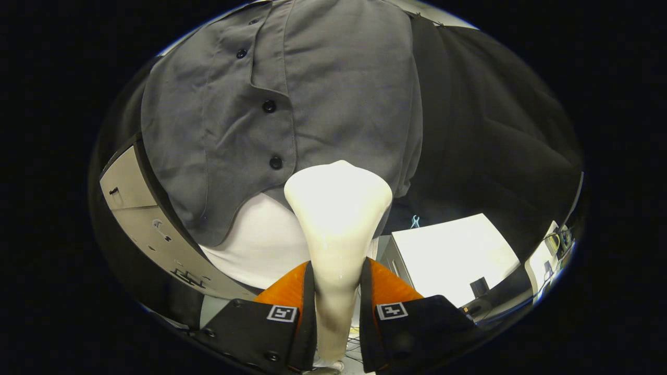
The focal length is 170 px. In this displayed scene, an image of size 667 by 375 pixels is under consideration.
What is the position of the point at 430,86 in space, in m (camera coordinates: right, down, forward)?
(0.504, -0.676, 0.640)

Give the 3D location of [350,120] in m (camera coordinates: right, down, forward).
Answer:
(0.015, -0.097, 0.177)

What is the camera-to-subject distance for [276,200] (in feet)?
0.715

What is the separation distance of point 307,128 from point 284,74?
0.084 meters

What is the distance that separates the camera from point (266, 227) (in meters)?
0.233

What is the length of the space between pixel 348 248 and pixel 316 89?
0.187 m

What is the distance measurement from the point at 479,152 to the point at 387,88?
0.961 metres

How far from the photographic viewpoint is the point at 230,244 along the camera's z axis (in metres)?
0.246

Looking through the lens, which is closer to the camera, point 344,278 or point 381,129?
point 344,278

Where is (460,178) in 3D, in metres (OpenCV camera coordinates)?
(0.781, -0.116, 0.875)

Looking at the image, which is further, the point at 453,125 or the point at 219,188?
the point at 453,125

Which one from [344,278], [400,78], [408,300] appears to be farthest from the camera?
[400,78]

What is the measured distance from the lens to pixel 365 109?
0.559ft

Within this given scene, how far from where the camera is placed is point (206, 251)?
262 mm

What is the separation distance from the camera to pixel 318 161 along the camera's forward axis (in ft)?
0.657

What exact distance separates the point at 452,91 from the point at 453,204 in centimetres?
84.8

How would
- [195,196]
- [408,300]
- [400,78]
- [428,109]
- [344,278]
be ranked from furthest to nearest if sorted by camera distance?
1. [428,109]
2. [195,196]
3. [400,78]
4. [344,278]
5. [408,300]

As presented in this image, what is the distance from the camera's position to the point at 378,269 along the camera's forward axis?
117 mm

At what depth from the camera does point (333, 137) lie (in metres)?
0.187

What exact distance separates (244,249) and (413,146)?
34.3cm

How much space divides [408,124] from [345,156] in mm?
94

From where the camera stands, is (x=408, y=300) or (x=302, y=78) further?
(x=302, y=78)

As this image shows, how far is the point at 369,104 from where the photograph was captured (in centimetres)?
16.7
